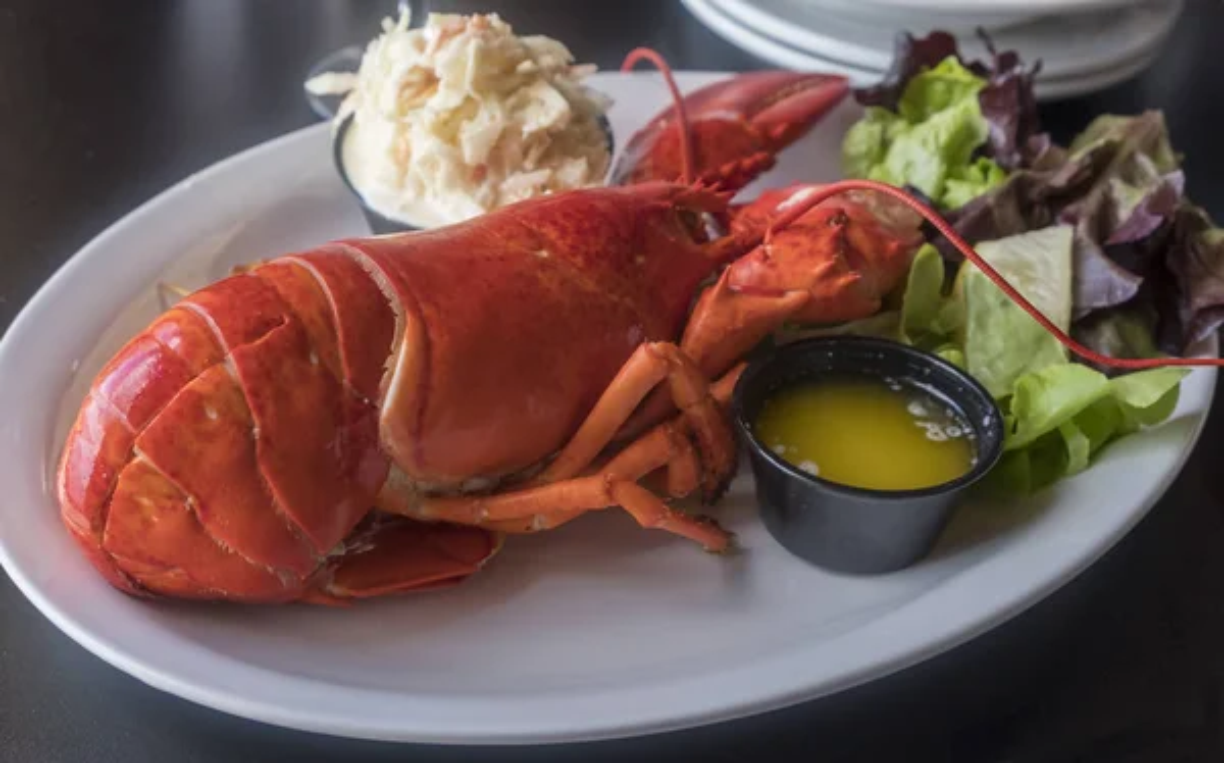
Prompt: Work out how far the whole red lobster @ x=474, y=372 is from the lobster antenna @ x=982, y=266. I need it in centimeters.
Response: I'd say 12.1 cm.

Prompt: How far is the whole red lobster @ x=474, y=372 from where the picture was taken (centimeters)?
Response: Depth: 42.3 cm.

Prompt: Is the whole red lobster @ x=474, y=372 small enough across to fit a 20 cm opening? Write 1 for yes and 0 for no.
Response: 1

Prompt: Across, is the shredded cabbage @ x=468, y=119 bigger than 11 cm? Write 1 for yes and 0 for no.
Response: 0

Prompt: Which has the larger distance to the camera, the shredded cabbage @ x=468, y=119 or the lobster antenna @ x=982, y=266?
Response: The shredded cabbage is the farther one.

